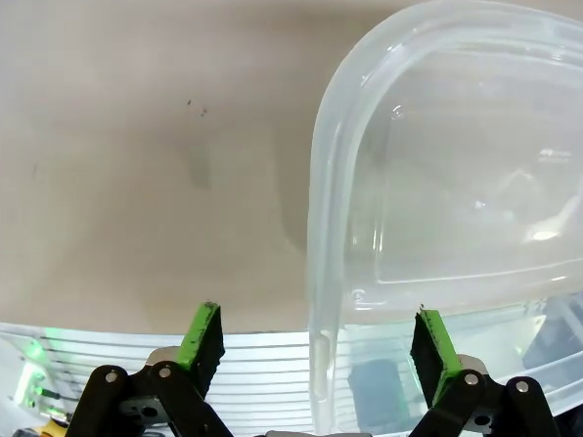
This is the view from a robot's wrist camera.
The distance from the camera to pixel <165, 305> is 22.2 centimetres.
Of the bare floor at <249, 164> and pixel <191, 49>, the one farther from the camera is the bare floor at <249, 164>.
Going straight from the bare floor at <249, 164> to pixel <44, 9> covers 14.0 centimetres.
